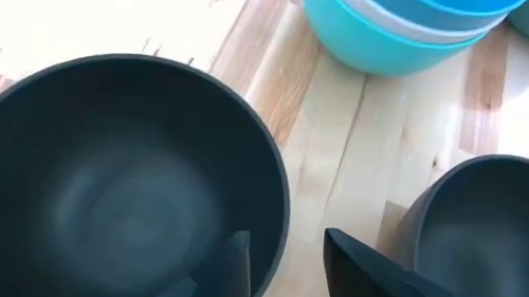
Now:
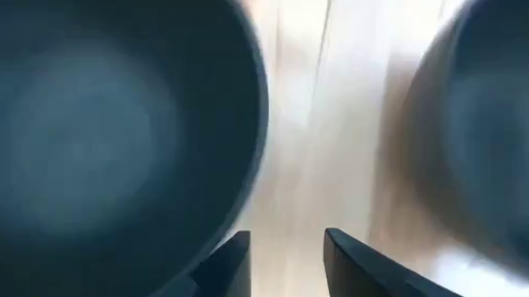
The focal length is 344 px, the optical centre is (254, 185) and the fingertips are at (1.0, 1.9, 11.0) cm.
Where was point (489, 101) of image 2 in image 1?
[462, 245]
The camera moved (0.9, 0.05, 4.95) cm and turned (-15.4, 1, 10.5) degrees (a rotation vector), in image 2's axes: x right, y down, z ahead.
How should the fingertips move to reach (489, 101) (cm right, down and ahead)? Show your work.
In image 1: (462, 245)
Lens distortion: small
Without the rotation = (462, 245) rotated by (15.4, -1, -10.5) degrees = (454, 114)
Parallax in x = 454 − 489 = -35 px
Pixels from centre = 454 − 254 = 200 px
Depth = (focal length × move right − pixels from centre × move ahead) / parallax = (344 × 0.9 − 200 × 4.95) / (-35) = (309.6 − 990) / (-35) = -680.4 / (-35) = 19.4 cm
Right of the camera ≈ 13.4 cm
Down from the camera ≈ -4.8 cm
Offset = (right, down, depth) − fingertips = (13.4, -4.8, 19.4) − (1.0, 1.9, 11.0) = (12.4, -6.7, 8.4) cm
Would closing now pinch that exact spot? no
